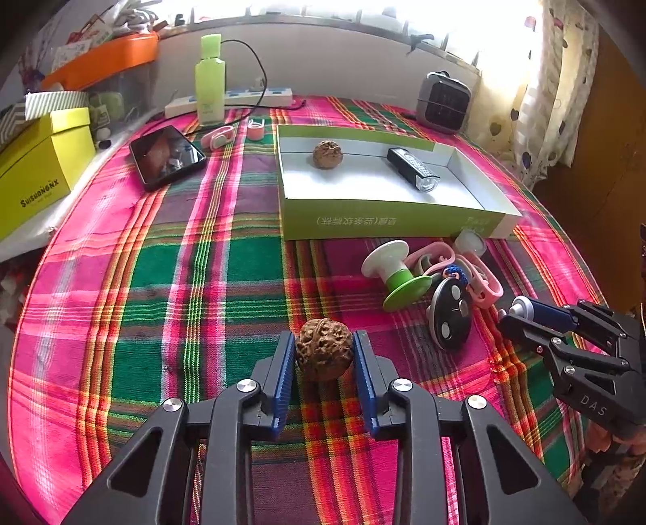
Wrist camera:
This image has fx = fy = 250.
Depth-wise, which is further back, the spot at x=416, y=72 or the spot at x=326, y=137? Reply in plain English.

I'd go with the spot at x=416, y=72.

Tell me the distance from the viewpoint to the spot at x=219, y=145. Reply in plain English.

0.250 metres, roughly.

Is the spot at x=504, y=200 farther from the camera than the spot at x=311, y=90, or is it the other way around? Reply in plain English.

The more distant is the spot at x=311, y=90.

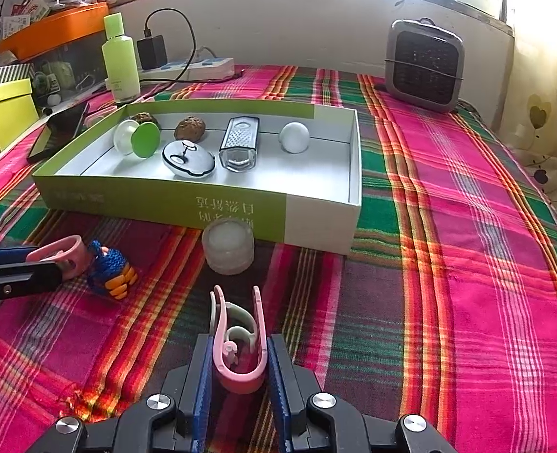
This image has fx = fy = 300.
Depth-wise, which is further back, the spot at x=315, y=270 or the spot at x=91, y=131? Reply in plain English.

I'd go with the spot at x=91, y=131.

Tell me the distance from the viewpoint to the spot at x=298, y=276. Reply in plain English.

0.158 metres, roughly.

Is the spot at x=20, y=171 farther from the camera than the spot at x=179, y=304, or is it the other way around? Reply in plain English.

The more distant is the spot at x=20, y=171.

